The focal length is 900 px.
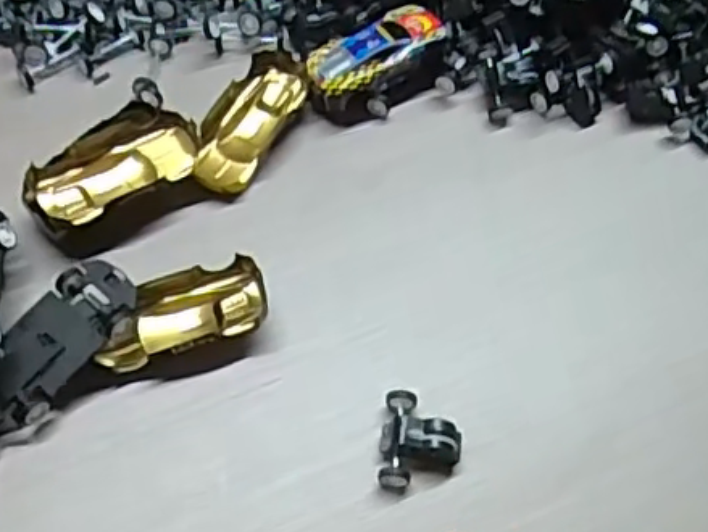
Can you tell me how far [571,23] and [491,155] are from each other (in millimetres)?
79

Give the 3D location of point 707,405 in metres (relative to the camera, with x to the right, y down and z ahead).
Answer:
(0.129, 0.051, 0.331)

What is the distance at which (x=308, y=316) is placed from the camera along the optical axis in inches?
12.86

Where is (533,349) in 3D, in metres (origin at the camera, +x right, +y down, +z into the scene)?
(0.065, 0.030, 0.327)

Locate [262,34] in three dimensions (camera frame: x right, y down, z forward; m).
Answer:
(-0.041, -0.102, 0.400)

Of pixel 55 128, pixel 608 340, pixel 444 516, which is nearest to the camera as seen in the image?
pixel 444 516

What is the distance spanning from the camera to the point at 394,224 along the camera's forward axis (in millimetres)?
351

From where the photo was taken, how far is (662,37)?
0.401 m

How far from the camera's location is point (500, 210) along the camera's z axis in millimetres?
362

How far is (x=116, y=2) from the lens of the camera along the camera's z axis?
0.401m

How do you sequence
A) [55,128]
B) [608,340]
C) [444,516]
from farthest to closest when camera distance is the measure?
[55,128]
[608,340]
[444,516]

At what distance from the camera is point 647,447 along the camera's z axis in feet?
1.044

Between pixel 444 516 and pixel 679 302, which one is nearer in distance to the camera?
pixel 444 516

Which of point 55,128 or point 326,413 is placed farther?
point 55,128

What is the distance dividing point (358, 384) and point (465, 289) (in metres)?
0.057

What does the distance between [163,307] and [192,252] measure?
0.093 ft

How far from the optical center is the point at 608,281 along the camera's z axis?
35.0 cm

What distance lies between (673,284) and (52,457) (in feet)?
0.782

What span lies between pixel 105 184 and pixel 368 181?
0.102 metres

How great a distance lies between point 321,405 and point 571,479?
0.291 feet

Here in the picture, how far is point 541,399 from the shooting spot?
318mm

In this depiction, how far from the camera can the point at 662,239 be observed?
364 mm

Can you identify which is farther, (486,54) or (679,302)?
(486,54)
